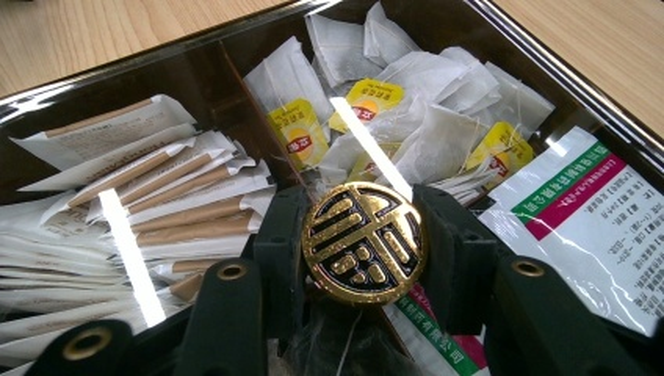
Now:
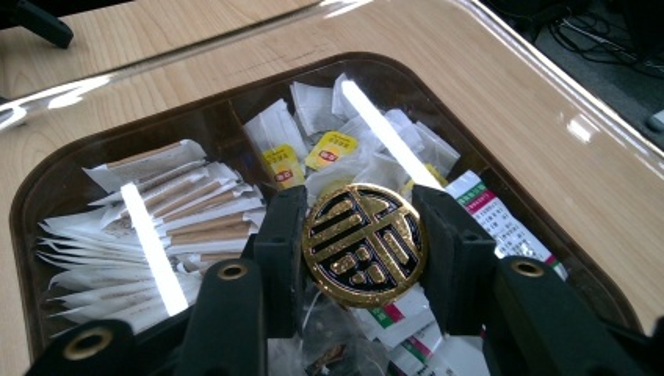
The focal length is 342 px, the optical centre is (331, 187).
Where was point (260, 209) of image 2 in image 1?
[265, 191]
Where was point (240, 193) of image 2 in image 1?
[238, 169]
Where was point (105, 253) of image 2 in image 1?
[39, 261]
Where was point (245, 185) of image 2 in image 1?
[245, 159]
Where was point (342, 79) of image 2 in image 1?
[376, 9]
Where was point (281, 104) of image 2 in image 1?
[293, 43]
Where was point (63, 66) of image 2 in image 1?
[27, 21]
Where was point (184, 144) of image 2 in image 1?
[156, 102]
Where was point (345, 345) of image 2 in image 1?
out of view
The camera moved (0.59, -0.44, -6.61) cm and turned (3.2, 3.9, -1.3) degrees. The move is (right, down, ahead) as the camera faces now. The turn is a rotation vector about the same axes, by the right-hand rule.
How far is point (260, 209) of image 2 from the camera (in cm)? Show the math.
In image 1: (265, 191)
Lens distortion: small
Without the rotation = (265, 191) rotated by (-3.2, -3.9, 1.3) degrees = (240, 209)
Parallax in x = 240 - 260 = -20 px
Pixels from centre = 240 - 331 = -91 px
Depth = (focal length * move right - pixels from centre * move ahead) / parallax = (342 * 0.59 - (-91) * (-6.61)) / (-20) = (201.78 - 601.51) / (-20) = -399.73 / (-20) = 20.0 cm
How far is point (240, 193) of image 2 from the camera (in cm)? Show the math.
In image 1: (238, 169)
Lens distortion: small
Without the rotation = (238, 169) rotated by (-3.2, -3.9, 1.3) degrees = (213, 186)
Parallax in x = 213 - 240 = -27 px
Pixels from centre = 213 - 331 = -118 px
Depth = (focal length * move right - pixels from centre * move ahead) / parallax = (342 * 0.59 - (-118) * (-6.61)) / (-27) = (201.78 - 779.98) / (-27) = -578.2 / (-27) = 21.4 cm
